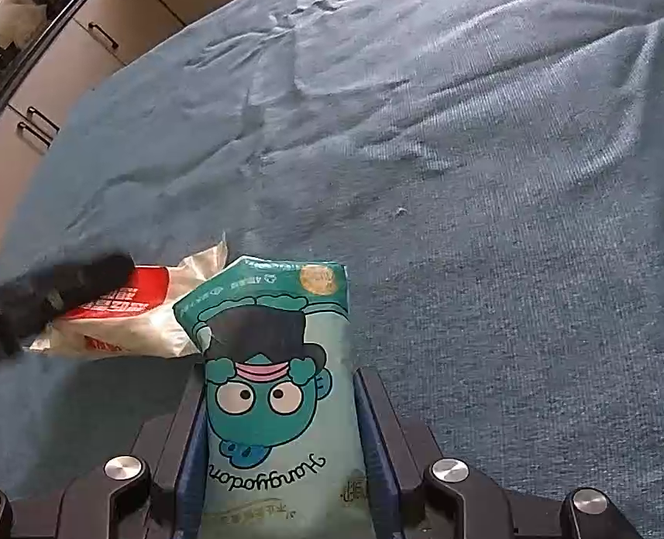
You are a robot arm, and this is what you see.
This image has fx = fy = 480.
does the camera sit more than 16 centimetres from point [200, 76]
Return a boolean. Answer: True
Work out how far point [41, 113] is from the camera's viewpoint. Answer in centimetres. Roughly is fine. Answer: Around 105 centimetres.
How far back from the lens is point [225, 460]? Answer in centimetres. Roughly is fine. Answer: Around 9 centimetres.
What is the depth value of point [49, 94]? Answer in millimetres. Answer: Around 1073 millimetres.
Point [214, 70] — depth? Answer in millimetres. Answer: Around 345 millimetres.
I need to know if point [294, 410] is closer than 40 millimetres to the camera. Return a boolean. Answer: False
